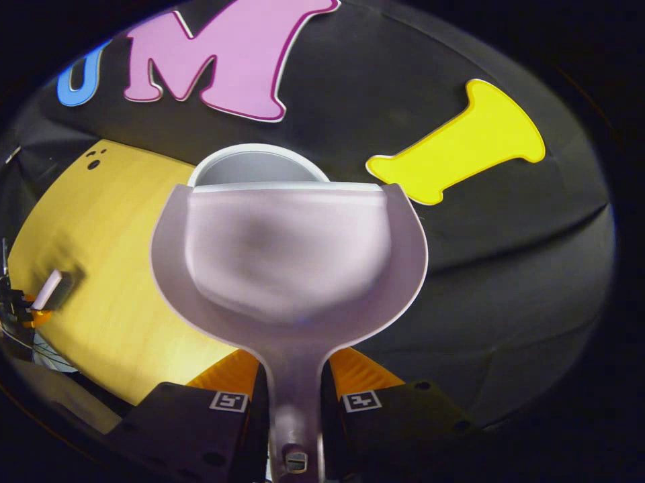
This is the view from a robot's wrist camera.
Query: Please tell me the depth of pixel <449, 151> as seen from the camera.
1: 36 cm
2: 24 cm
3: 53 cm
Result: 2
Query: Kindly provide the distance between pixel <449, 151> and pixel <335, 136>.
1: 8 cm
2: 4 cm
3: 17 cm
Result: 3
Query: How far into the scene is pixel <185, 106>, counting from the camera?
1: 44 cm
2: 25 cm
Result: 2
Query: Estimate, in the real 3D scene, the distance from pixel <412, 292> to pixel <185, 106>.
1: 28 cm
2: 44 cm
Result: 2
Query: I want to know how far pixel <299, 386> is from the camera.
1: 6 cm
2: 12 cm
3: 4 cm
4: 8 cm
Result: 4
